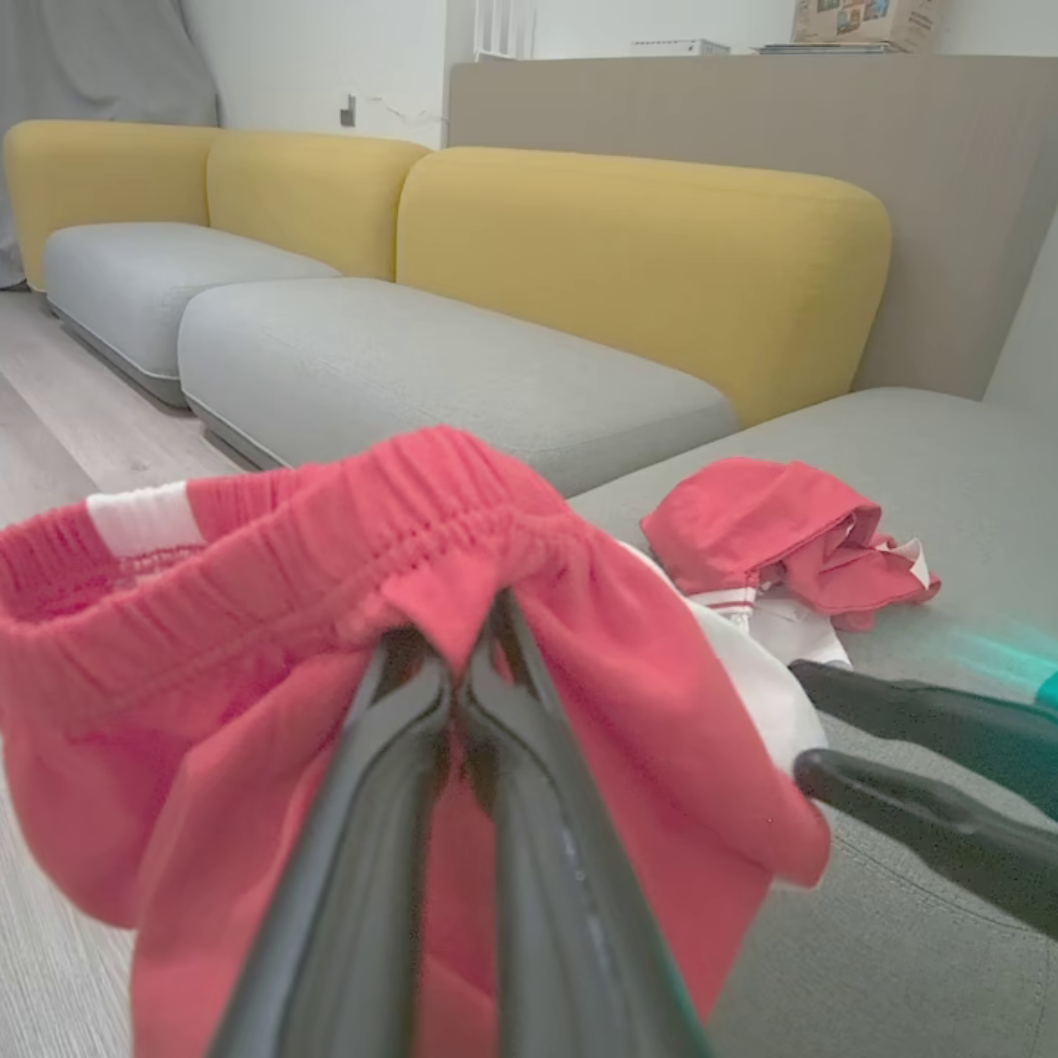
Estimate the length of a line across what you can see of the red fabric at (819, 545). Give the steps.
Actual size: about 19.6 cm
Edges: (656, 509), (910, 565)
Size in the image = sqrt((910 - 656)^2 + (565 - 509)^2) = 260 px
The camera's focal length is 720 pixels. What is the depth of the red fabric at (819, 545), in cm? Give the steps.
Distance from the camera = focal length * actual size / size in the image = 720 * 19.6 / 260 = 54.3 cm
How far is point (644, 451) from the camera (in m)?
1.05
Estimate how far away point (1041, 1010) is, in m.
0.37
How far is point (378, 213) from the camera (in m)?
1.91
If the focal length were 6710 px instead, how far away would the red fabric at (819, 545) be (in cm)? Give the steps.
Distance from the camera = focal length * actual size / size in the image = 6710 * 19.6 / 260 = 505.8 cm
